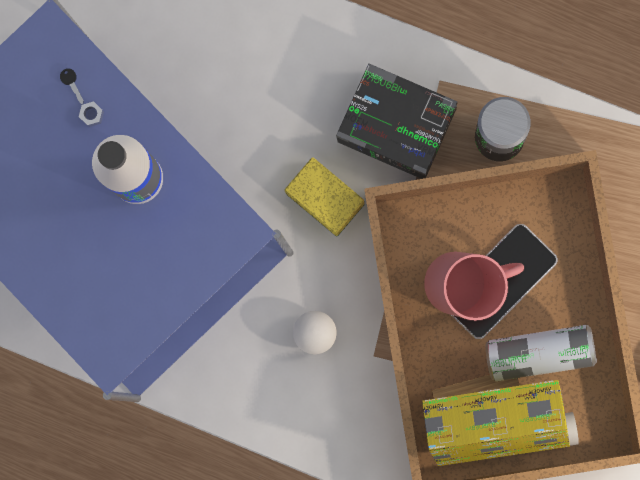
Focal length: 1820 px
**Question:** Let me know the depth of the mug at (468, 284). Report lengths in metres.
**Answer:** 2.37 metres

**Question:** What distance is the bottle at (127, 169) from the camera at (metres)?
**Answer:** 2.02 metres

**Question:** How far off is pixel (505, 294) from whoever took this picture (metres)?
**Answer:** 2.27 metres

**Question:** How far from the camera would you say the box at (396, 121) is (metres)?
**Answer:** 2.36 metres

**Question:** From the camera's point of view, how much farther is pixel (532, 37) than pixel (482, 432) (metres)?
**Answer:** 1.09 metres

**Question:** is pixel (66, 171) further away than 1 metre from cam
True or false?
**Answer:** True

**Question:** What's the as-the-crow-flies distance from the box at (396, 121) to pixel (532, 37) (metres)?
**Answer:** 1.02 metres

